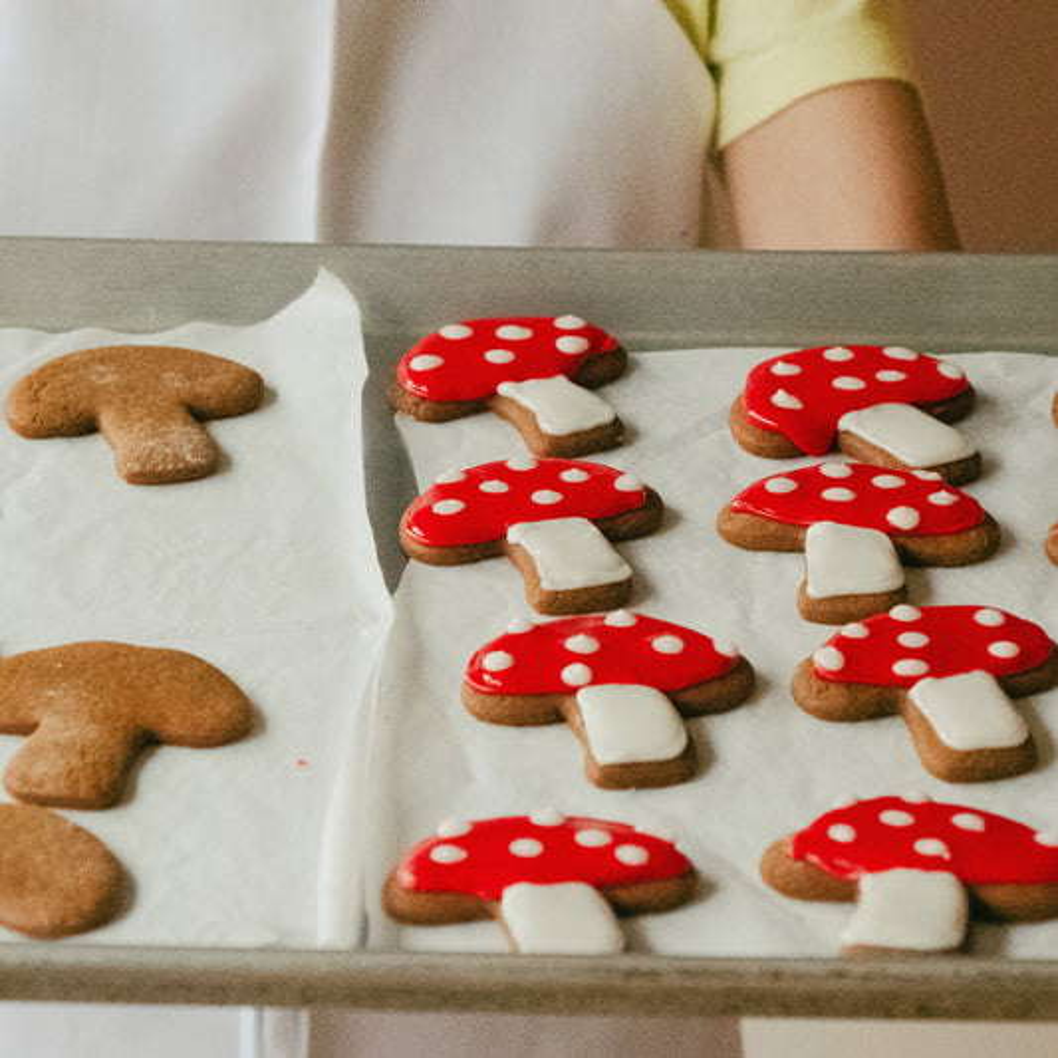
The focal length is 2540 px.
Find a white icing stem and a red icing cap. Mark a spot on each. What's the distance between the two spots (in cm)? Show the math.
White icing stem: pixel (908, 435), depth ≈ 84.1 cm
Red icing cap: pixel (536, 856), depth ≈ 67.4 cm
Offset in the image plane ≈ 17.1 cm
Depth offset = 84.1 - 67.4 = 16.7 cm
Distance = √(offset in the image plane² + depth offset²) = √(17.1² + 16.7²) = 23.9 cm
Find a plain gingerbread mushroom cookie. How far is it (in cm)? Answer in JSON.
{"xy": [137, 405], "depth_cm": 84.4}
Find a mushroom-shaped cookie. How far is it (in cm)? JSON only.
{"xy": [538, 880], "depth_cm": 66.7}
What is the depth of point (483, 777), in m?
0.72
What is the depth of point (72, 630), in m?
0.76
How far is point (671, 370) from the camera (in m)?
0.88
